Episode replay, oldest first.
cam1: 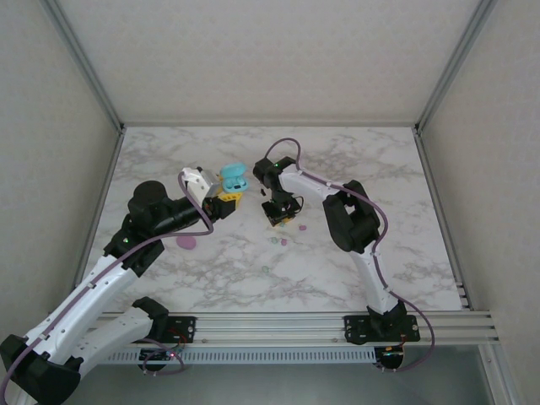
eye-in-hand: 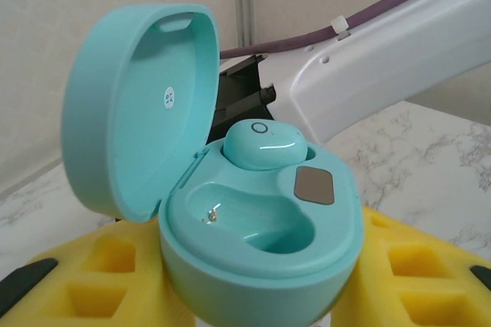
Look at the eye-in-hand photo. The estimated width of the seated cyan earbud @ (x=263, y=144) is 2.3 centimeters.
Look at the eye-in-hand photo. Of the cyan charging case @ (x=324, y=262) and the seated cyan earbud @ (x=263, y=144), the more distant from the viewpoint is the seated cyan earbud.
